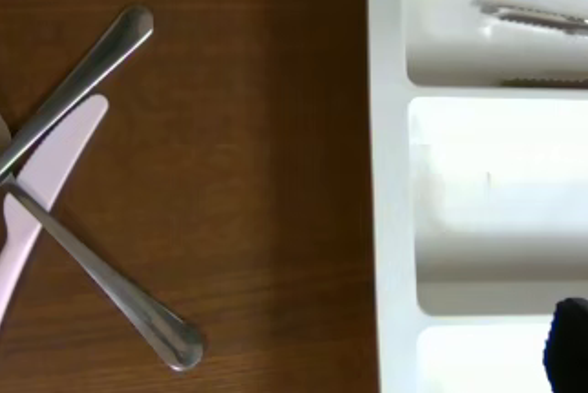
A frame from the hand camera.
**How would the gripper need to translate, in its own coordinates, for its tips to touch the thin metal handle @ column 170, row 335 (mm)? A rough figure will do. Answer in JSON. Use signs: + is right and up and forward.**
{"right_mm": -48, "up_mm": -143, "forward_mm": 139}

